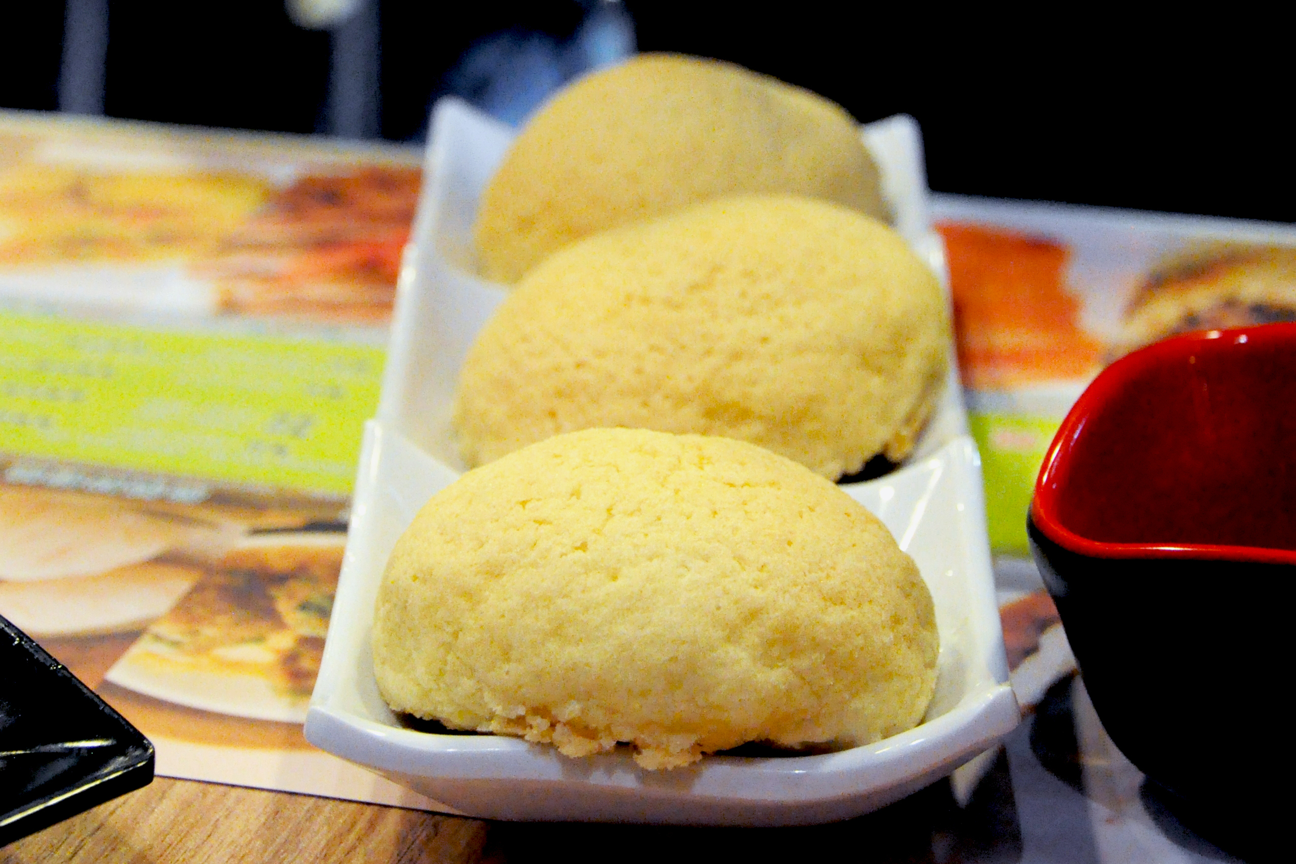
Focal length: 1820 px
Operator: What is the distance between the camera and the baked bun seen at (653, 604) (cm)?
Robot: Looking through the camera, the baked bun seen at (653, 604) is about 23.5 centimetres away.
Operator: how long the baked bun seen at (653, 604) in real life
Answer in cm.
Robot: Based on the photo, the length of the baked bun seen at (653, 604) is estimated at 7.3 centimetres.
